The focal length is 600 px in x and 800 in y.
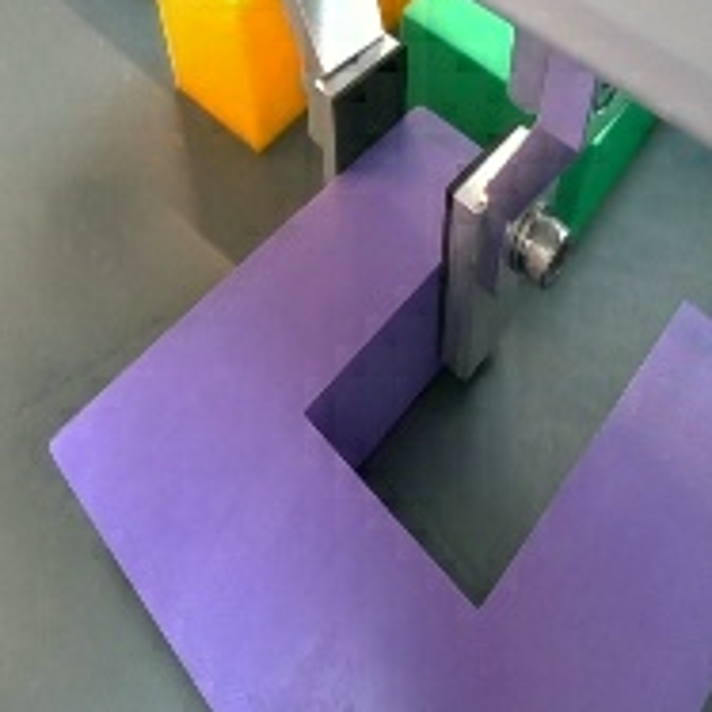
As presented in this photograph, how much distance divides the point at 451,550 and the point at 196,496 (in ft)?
0.179

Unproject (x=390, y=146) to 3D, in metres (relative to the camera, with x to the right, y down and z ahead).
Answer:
(0.009, -0.040, 0.154)

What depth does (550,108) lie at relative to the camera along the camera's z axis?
4.63 inches

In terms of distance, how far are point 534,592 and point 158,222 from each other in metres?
0.126

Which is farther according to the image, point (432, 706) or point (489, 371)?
point (489, 371)

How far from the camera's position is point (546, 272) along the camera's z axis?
125 millimetres

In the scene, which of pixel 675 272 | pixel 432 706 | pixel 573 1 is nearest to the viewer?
pixel 573 1

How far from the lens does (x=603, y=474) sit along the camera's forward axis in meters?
0.109

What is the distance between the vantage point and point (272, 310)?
0.431 feet

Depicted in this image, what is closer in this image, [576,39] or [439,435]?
[576,39]

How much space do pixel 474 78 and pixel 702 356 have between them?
7.7 cm

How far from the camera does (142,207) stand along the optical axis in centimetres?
17.4

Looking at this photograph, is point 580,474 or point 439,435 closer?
point 580,474

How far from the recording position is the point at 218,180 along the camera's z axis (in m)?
0.178

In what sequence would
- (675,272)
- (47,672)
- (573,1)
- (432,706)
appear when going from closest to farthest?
(573,1)
(432,706)
(47,672)
(675,272)

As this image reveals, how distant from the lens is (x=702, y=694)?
0.090m

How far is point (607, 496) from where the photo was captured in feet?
0.352

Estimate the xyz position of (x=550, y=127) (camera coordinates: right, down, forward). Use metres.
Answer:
(0.039, -0.035, 0.120)

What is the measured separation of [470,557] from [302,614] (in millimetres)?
43

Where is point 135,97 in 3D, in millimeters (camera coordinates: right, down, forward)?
(-70, -61, 195)

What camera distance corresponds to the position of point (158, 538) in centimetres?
10.8

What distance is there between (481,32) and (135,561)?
12.8 cm
